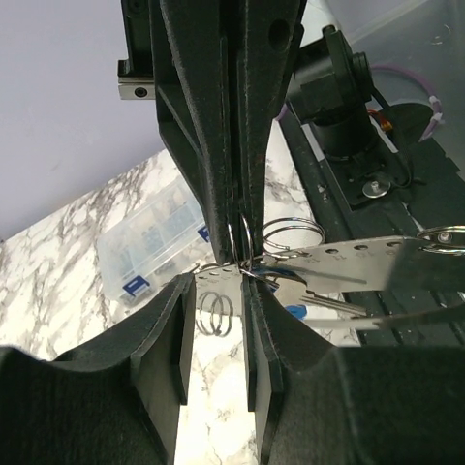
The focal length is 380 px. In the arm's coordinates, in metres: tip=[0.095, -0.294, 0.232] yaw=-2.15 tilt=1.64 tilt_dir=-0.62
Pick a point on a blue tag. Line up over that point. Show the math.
Blue tag: pixel (137, 286)
Going straight down, the gripper lands at: (369, 439)
Gap right in the image: about -0.235 m
Gap up in the image: about 0.205 m
Image right, in the arm's axes = (cos(yaw), sin(yaw)) = (cos(-2.15), sin(-2.15)) = (-0.547, -0.837)
Image up, in the arm's axes = (-sin(yaw), cos(yaw)) = (0.837, -0.547)
Move = gap right * image right + gap up * image up = -0.235 * (-0.547, -0.837) + 0.205 * (0.837, -0.547) = (0.300, 0.085) m
Goal = tip + move = (0.095, -0.294) + (0.300, 0.085) = (0.395, -0.209) m
Length of the move = sqrt(0.300^2 + 0.085^2) = 0.312 m
Lined up before moving (within 0.02 m)? 0.312 >= 0.02, so no
